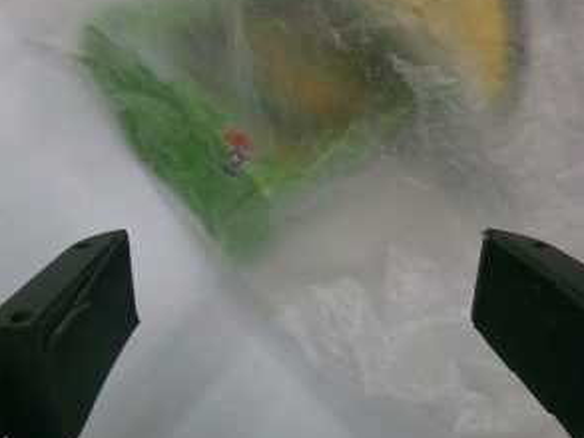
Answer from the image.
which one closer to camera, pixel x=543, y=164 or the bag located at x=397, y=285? The bag located at x=397, y=285.
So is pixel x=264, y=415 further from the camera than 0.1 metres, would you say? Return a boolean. true
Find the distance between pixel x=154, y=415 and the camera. The camera is 0.137 metres from pixel x=154, y=415.
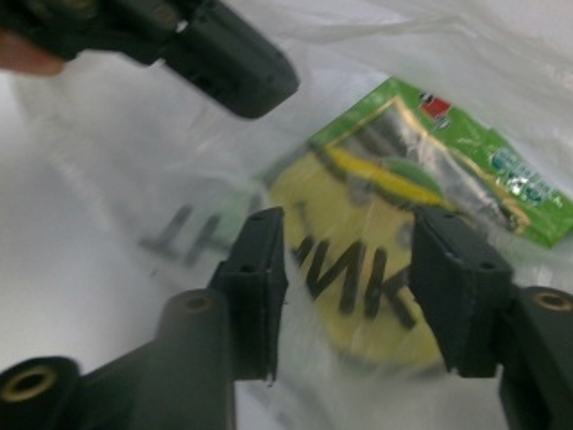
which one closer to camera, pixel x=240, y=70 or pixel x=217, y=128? Pixel x=240, y=70.
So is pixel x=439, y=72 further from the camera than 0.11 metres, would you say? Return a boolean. true
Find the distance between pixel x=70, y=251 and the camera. The camera is 0.225 metres from pixel x=70, y=251.
